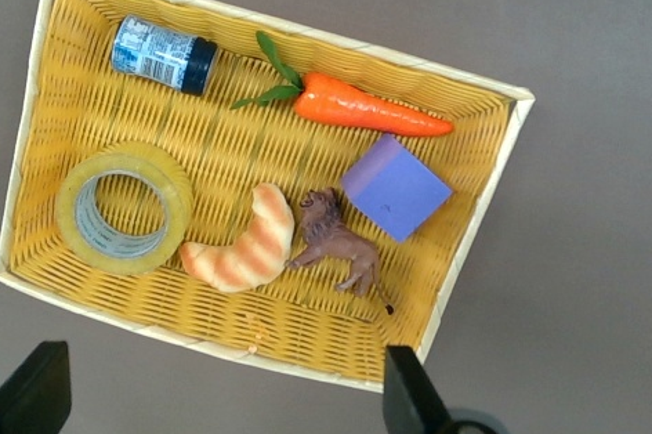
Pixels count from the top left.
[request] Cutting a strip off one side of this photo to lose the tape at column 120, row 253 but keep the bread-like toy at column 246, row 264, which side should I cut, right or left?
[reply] left
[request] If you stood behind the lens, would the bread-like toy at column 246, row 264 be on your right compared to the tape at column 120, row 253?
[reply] yes
